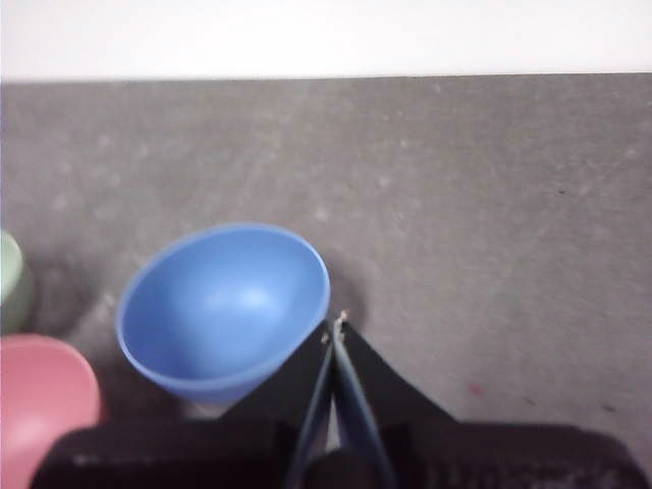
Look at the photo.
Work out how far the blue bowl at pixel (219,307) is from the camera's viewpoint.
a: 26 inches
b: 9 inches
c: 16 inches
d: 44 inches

c

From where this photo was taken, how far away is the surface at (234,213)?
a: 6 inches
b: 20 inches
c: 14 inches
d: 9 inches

b

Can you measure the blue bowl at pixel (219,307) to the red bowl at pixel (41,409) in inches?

6 inches

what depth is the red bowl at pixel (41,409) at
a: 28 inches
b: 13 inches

b

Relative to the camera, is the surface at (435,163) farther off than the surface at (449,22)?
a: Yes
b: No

b

